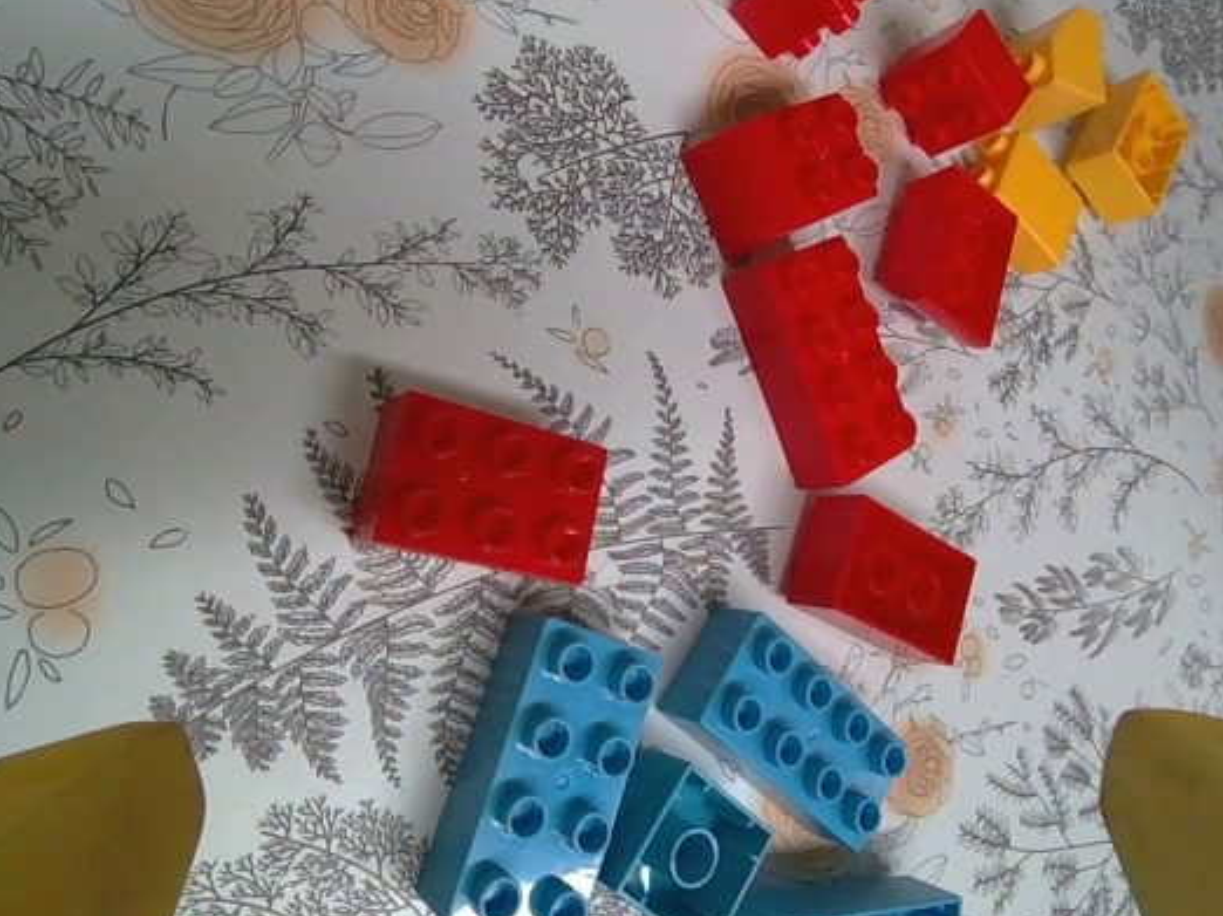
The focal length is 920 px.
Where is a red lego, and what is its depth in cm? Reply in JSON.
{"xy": [472, 486], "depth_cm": 18.9}
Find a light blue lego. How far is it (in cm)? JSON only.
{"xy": [685, 853], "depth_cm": 21.1}
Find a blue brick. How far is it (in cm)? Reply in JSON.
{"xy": [518, 844], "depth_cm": 18.7}
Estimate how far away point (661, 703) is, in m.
0.228
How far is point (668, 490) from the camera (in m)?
0.237
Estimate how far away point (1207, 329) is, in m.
0.386
